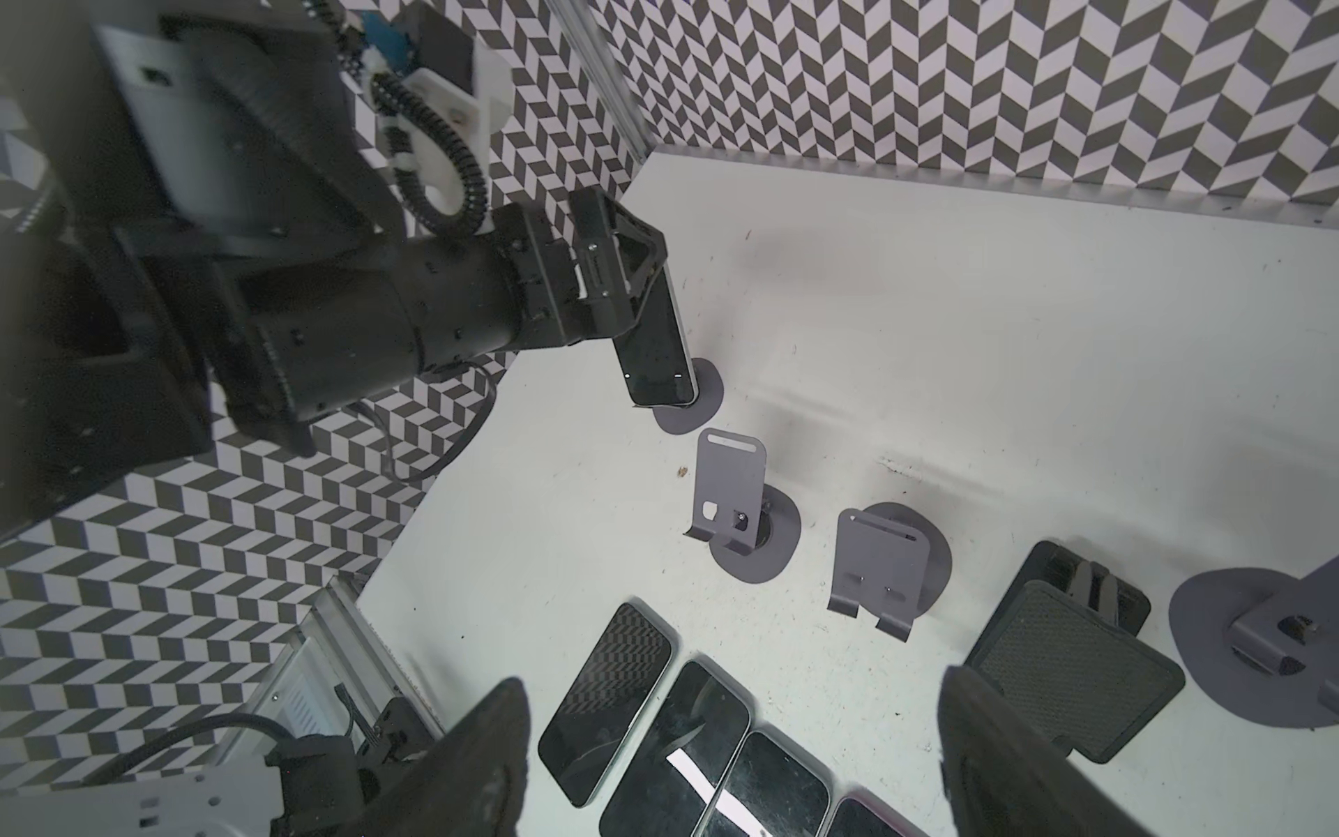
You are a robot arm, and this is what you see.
### In the picture, would the grey stand near (x=1252, y=620) be moved right or left to get to the phone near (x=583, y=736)?
left

### If the gripper picked up the grey stand near (x=1252, y=620), would it bring it closer to the camera or farther from the camera to place it at the phone?
farther

### is the phone narrow enough for a gripper opening of 9.9 cm?
Yes.

